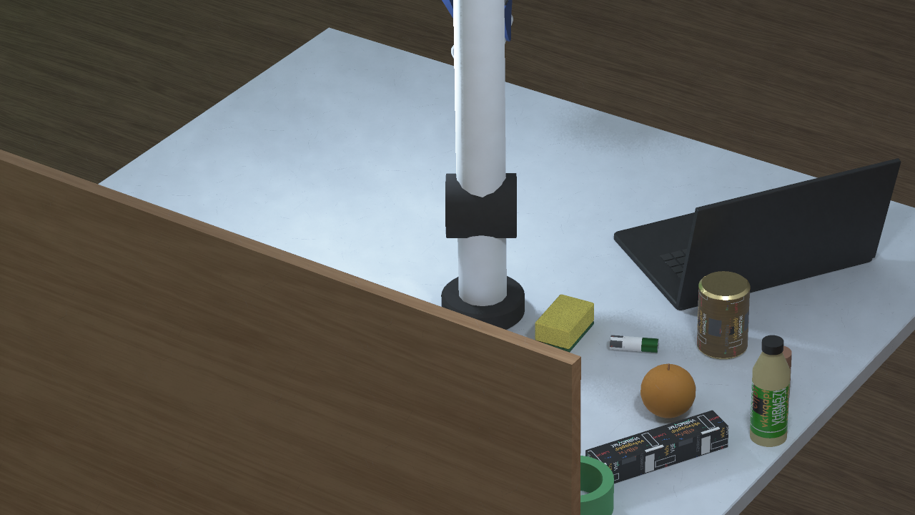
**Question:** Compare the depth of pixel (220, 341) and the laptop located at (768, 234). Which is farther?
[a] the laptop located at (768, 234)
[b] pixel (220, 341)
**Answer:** a

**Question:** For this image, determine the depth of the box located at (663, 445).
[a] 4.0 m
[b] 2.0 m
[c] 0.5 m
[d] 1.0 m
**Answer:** a

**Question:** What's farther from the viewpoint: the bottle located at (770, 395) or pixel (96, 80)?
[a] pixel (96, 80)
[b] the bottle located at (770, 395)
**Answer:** a

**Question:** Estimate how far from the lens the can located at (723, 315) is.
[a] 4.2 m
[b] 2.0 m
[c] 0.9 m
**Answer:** a

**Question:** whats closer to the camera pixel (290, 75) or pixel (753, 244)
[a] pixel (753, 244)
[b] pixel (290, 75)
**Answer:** a

